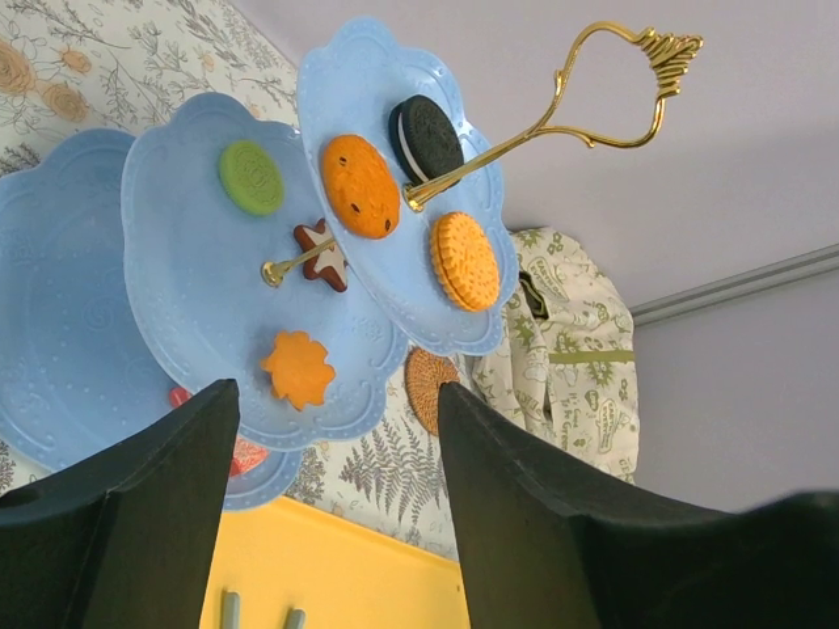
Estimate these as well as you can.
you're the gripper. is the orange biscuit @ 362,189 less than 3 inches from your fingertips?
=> no
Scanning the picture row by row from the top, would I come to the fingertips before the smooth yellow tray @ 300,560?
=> Yes.
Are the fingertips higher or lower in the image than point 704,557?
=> The fingertips are higher in the image.
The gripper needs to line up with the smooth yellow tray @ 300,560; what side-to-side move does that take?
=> 1.2 inches left.
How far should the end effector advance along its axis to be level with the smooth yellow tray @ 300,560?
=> Still 1.7 inches.
